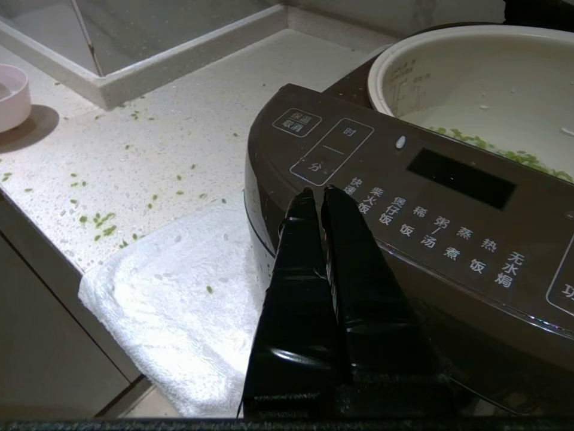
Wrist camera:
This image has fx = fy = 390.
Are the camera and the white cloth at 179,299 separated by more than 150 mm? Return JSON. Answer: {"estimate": true}
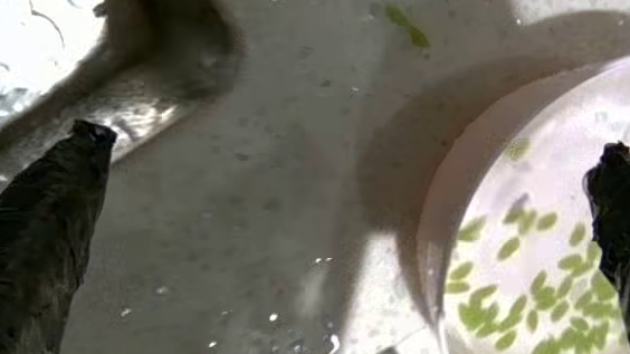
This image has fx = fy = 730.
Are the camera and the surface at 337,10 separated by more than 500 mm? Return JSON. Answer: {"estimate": false}
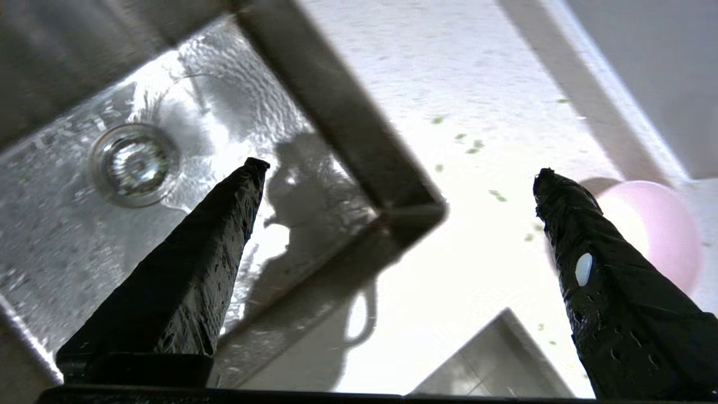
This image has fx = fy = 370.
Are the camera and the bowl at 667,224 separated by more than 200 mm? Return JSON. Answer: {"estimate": true}
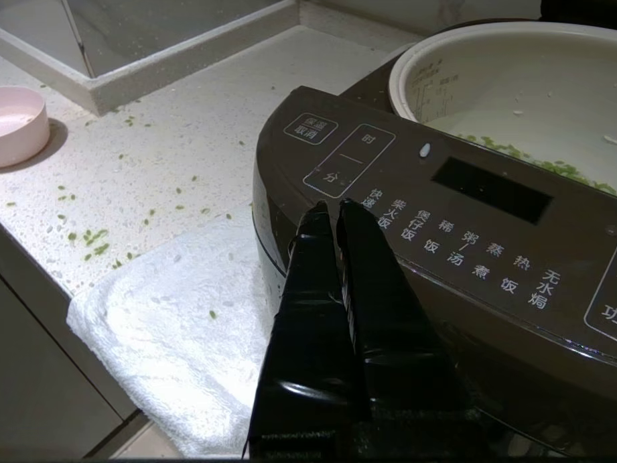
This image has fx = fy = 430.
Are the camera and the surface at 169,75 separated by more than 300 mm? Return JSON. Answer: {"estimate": true}
